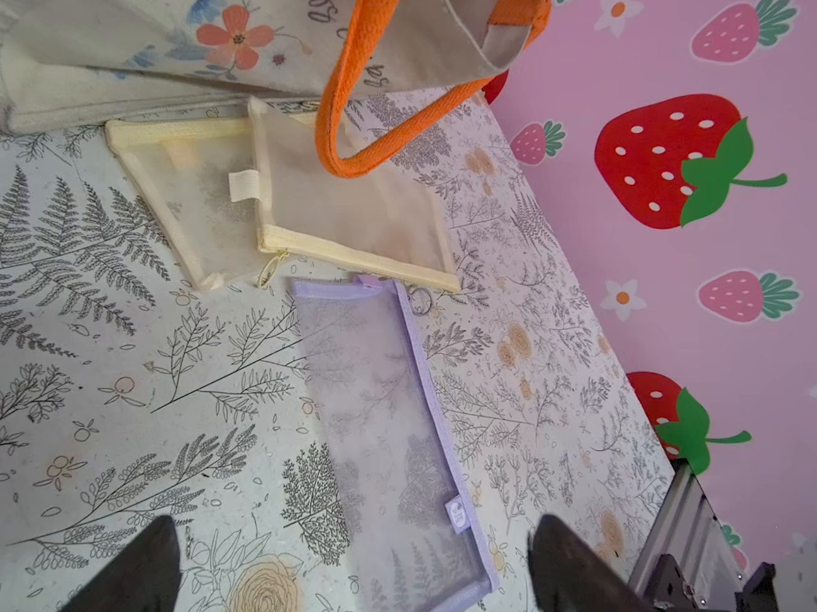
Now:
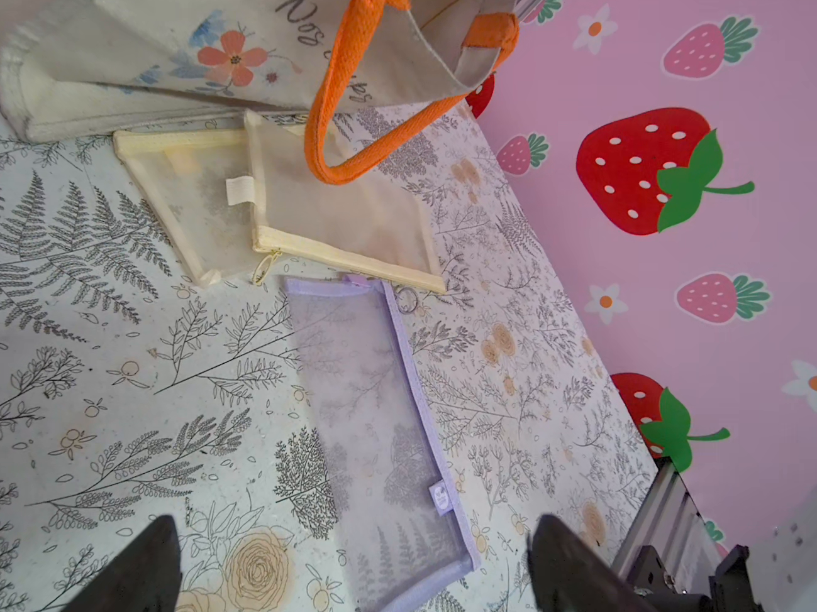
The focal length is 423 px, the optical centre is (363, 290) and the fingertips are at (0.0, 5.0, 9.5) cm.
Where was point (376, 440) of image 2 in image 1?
[389, 453]
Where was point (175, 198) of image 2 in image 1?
[173, 195]
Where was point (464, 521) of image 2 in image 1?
[481, 538]
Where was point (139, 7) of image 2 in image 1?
out of view
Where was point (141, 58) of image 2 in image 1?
[134, 38]
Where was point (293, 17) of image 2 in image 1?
out of view
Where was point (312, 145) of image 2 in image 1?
[325, 134]
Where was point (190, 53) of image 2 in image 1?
[188, 32]
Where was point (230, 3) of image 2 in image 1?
out of view
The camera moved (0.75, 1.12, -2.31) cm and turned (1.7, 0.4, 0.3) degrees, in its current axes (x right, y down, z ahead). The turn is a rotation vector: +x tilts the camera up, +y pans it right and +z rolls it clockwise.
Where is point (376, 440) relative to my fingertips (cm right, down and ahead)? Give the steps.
Match in image 1: (389, 453)
Lens distortion: small
With the camera's turn undone = (389, 453) rotated by (-1.7, -0.4, -0.3) degrees = (387, 467)
Parallax in y = 467 - 440 = 27 px
Pixels from centre = 467 - 290 = 177 px
Depth = (focal length × move down - pixels from centre × move ahead) / parallax = (423 × 1.12 - 177 × (-2.31)) / 27 = (473.76 - (-408.87)) / 27 = 882.63 / 27 = 32.7 cm
Right of the camera ≈ 1.0 cm
Down from the camera ≈ 10.8 cm
From the fingertips = (right, down, depth) - fingertips = (1.0, 10.8, 32.7) - (0.0, 5.0, 9.5) = (1.0, 5.8, 23.2) cm
Between the fingers? no
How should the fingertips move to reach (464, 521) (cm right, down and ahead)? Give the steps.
Match in image 1: (481, 538)
Lens distortion: small
With the camera's turn undone = (481, 538) rotated by (-1.7, -0.4, -0.3) degrees = (481, 554)
Parallax in y = 554 - 521 = 33 px
Pixels from centre = 554 - 290 = 264 px
Depth = (focal length × move down - pixels from centre × move ahead) / parallax = (423 × 1.12 - 264 × (-2.31)) / 33 = (473.76 - (-609.84)) / 33 = 1083.6 / 33 = 32.8 cm
Right of the camera ≈ 7.9 cm
Down from the camera ≈ 16.8 cm
From the fingertips = (right, down, depth) - fingertips = (7.9, 16.8, 32.8) - (0.0, 5.0, 9.5) = (7.9, 11.8, 23.3) cm
Between the fingers? no
